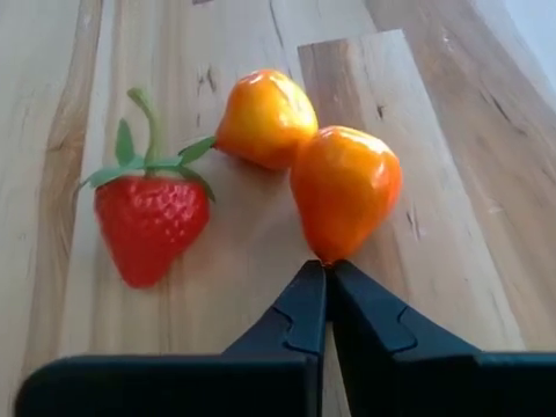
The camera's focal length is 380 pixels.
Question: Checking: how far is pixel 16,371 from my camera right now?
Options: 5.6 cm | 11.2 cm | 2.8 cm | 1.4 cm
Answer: 11.2 cm

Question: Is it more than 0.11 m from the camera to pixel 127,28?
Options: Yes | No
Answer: Yes

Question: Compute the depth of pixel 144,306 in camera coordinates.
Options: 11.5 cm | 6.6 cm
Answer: 11.5 cm

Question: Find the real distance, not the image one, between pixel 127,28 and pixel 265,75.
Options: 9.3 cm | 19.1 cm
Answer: 9.3 cm

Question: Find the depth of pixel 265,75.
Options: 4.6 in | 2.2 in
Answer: 4.6 in

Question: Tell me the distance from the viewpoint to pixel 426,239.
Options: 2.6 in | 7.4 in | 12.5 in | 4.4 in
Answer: 4.4 in

